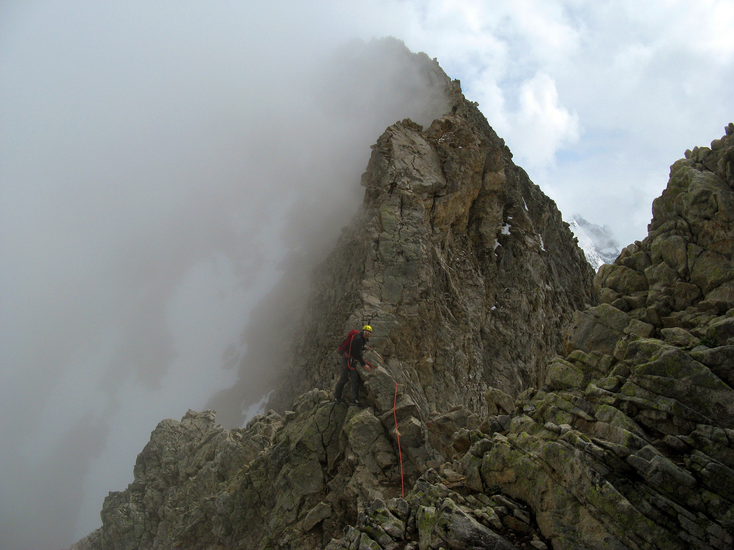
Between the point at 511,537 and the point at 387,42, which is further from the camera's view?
the point at 387,42

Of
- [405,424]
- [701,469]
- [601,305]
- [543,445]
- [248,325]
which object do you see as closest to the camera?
[701,469]

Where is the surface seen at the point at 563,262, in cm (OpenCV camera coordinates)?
(1857, -120, 4116)

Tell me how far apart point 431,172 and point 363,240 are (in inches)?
283

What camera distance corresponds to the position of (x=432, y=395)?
25.7 meters

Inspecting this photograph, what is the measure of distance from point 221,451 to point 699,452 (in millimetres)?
22769

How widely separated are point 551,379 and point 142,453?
3000 cm

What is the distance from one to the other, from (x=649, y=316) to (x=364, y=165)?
127 ft

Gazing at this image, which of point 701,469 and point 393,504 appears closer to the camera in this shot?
point 701,469

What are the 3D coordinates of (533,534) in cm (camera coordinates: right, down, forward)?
(366, 570, 955)

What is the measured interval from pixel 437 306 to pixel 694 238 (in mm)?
16575

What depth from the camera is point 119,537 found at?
28578mm

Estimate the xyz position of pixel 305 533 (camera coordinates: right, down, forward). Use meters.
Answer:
(-2.18, 9.16, 15.43)

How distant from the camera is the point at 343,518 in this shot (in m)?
15.2

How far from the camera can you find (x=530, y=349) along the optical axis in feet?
108

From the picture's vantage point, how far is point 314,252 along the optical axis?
45500mm

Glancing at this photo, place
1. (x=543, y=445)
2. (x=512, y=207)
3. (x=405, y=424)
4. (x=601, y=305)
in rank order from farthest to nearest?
(x=512, y=207), (x=405, y=424), (x=601, y=305), (x=543, y=445)

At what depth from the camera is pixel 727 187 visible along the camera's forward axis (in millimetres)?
12641

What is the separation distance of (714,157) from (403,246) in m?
16.6

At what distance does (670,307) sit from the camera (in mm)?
11914

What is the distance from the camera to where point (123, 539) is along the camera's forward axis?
92.7 feet

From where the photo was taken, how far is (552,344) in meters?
35.4

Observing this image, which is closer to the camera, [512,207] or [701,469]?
[701,469]
